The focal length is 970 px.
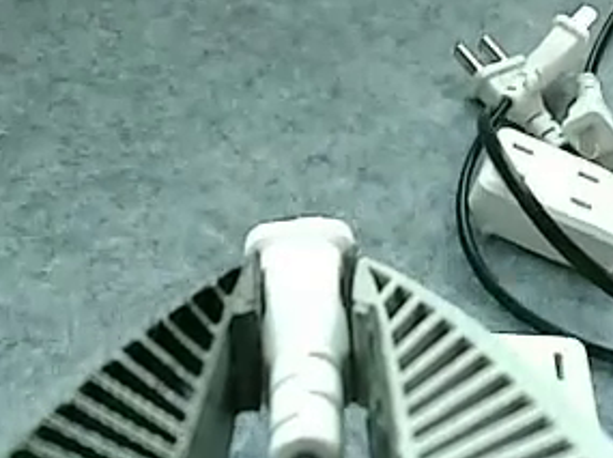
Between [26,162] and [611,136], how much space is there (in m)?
0.190

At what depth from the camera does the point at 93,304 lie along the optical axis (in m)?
0.273

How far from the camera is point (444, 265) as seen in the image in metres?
0.297

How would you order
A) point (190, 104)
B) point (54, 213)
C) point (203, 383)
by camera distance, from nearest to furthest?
1. point (203, 383)
2. point (54, 213)
3. point (190, 104)

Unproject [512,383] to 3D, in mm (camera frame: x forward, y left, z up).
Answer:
(100, -21, -16)

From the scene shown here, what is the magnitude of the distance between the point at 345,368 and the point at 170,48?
24.5 centimetres

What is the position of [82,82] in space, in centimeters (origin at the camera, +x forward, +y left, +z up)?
(32.9, 7.6, 5.0)

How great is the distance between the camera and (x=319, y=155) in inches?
12.62

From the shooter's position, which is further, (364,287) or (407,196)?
(407,196)

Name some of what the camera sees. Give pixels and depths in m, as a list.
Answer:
- white plug [295, 360]: 0.119 m

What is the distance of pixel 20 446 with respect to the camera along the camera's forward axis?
0.093 metres

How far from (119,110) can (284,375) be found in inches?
8.68

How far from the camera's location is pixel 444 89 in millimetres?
350

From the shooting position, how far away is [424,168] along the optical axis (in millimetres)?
322

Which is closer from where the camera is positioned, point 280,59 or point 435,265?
point 435,265

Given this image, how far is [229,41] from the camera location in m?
0.353

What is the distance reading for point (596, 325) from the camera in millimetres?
290

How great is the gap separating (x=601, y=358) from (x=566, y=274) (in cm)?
3.0
